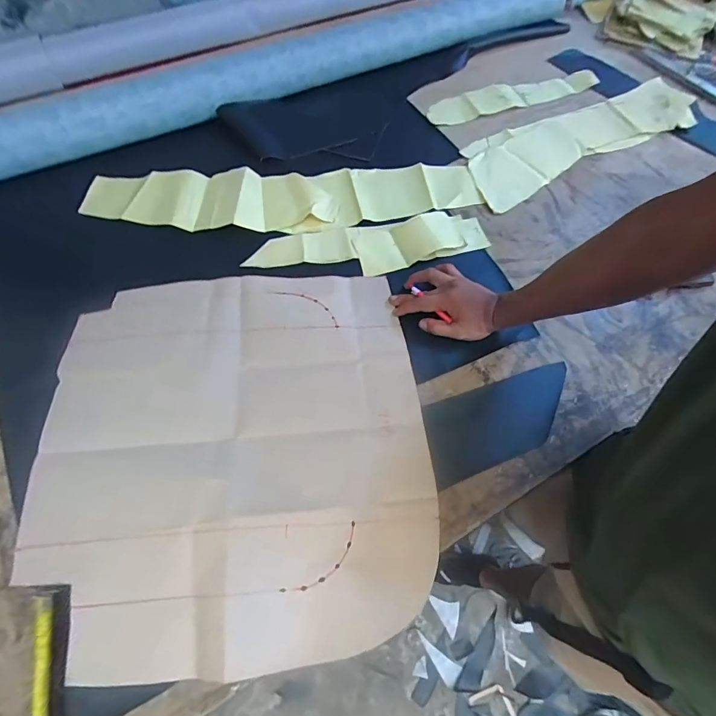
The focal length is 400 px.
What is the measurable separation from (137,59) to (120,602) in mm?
1234

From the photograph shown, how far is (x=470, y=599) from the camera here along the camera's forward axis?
3.911 ft

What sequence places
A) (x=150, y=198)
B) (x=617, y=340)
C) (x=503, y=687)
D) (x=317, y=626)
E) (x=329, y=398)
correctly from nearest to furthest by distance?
(x=317, y=626) < (x=329, y=398) < (x=617, y=340) < (x=150, y=198) < (x=503, y=687)

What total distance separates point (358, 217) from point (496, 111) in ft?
1.431

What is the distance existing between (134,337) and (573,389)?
642mm

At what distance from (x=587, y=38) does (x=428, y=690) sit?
1770 mm

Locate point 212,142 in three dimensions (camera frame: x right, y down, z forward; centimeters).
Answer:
(-28.8, -42.6, 79.5)

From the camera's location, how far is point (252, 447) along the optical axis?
521mm

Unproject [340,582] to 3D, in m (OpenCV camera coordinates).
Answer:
(-0.020, 0.254, 0.457)

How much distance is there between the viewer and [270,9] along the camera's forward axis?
1.025 meters

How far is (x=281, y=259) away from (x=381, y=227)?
0.186 m

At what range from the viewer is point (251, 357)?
23.01 inches

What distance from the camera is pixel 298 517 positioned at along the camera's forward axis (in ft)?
1.566

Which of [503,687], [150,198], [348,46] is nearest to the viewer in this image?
[150,198]

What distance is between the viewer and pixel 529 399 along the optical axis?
582 millimetres

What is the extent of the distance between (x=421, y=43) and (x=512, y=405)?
0.864 metres

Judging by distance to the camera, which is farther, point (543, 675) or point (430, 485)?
point (543, 675)

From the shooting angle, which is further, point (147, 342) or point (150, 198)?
point (150, 198)

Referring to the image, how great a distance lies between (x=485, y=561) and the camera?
1244 millimetres

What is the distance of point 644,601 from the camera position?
32.2cm

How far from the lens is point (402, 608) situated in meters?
0.446

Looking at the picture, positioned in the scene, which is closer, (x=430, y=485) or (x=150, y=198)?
(x=430, y=485)

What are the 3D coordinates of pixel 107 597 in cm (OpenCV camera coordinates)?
(-27.6, 26.5, 44.5)
